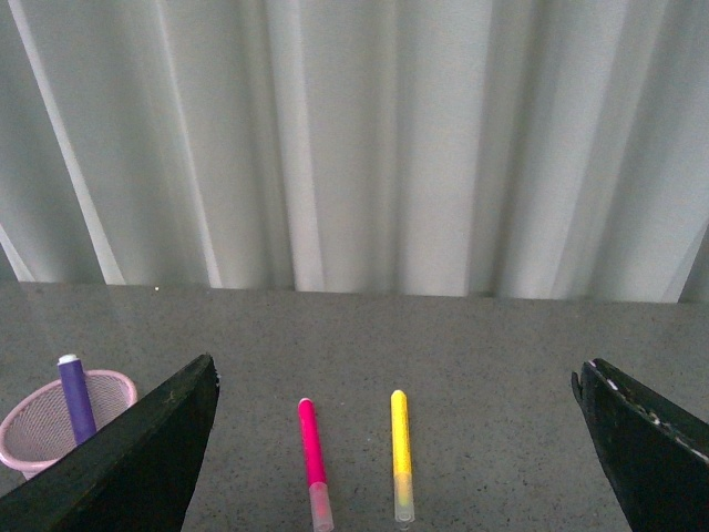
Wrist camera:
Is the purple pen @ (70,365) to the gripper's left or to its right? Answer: Left
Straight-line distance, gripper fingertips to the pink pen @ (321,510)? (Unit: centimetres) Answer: 30.8 centimetres
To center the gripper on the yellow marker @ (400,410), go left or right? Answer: Right
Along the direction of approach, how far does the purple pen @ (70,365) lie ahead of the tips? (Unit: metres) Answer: 0.174 metres
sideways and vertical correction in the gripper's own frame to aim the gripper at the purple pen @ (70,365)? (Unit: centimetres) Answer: Left 22.3 centimetres, down 15.7 centimetres
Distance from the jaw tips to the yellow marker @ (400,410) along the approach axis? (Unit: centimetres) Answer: 23.5 centimetres
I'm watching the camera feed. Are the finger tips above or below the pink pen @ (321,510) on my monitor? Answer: Above
